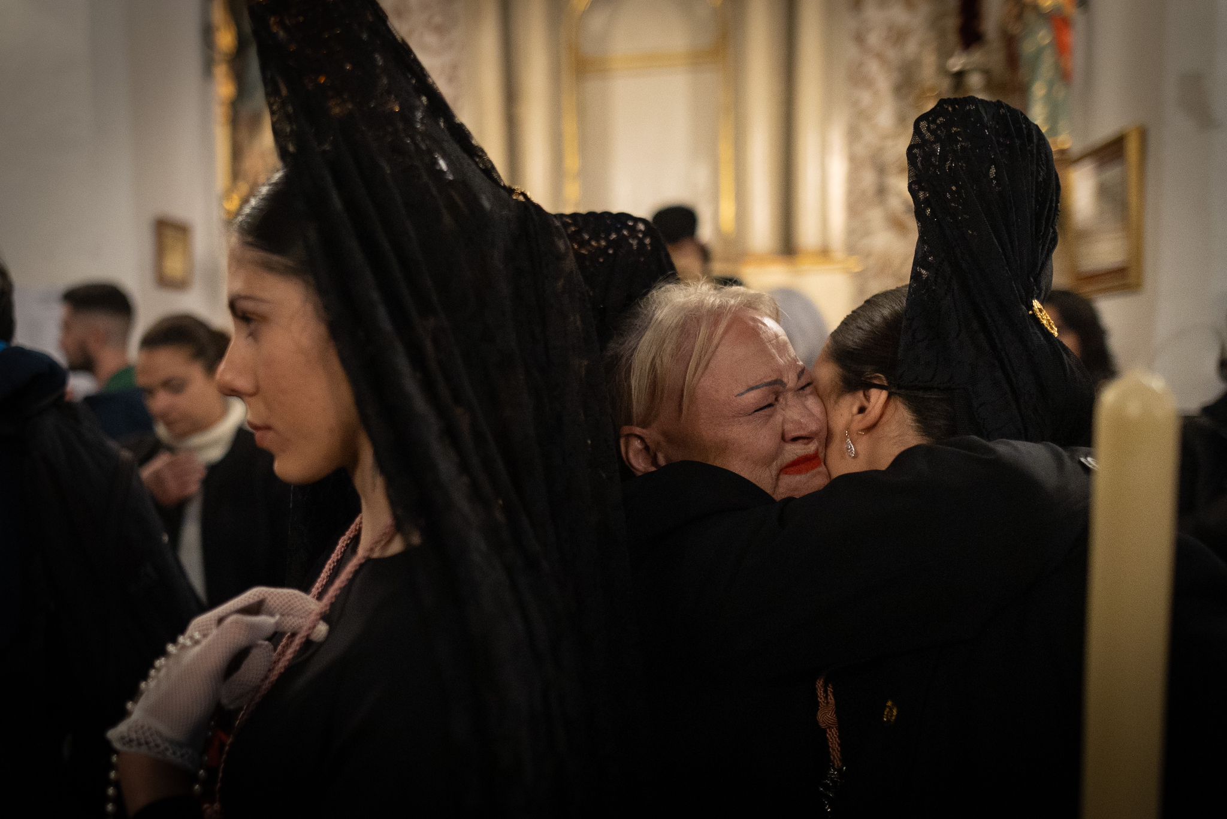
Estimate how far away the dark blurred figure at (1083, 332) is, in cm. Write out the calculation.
Edges: (1052, 290), (1099, 388)
True size ≈ 33.3 cm
Size in pixels = √((1099 − 1052)² + (388 − 290)²) = 109 px
Focal length ≈ 1000 px
Depth = focal length × true size ÷ size in pixels = 1000 × 33.3 ÷ 109 = 305.5 cm
